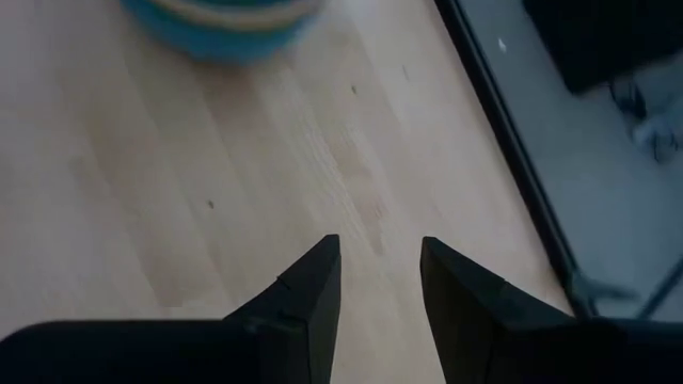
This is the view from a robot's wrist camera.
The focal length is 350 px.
The end effector points straight at the teal bowl at pixel (211,43) after shifting 10.1 cm left and 6.9 cm up.
The z-distance from the camera to the teal bowl at pixel (211,43) is 23.4 cm.
